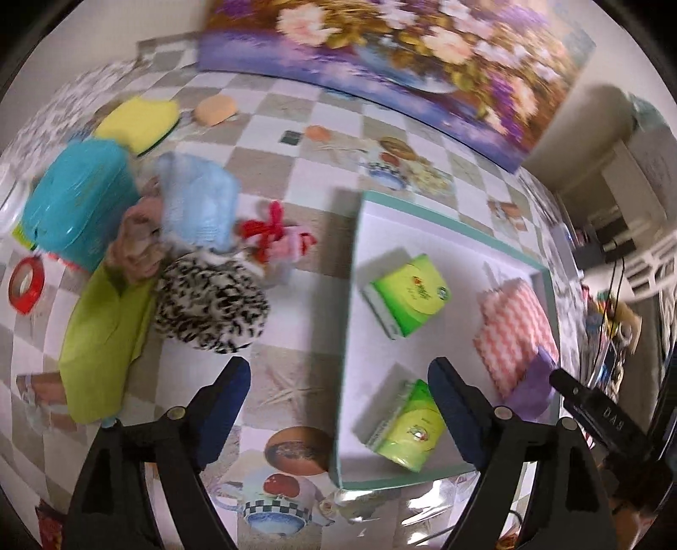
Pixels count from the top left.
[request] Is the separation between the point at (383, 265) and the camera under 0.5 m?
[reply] Yep.
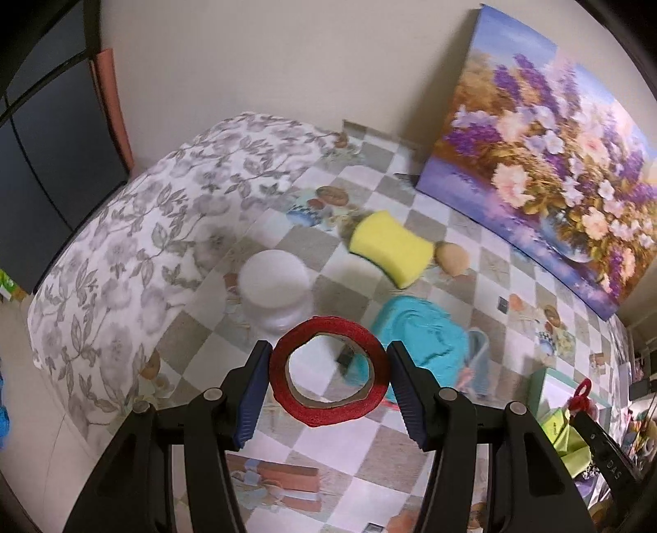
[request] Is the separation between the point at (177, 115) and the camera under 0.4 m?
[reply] Nope.
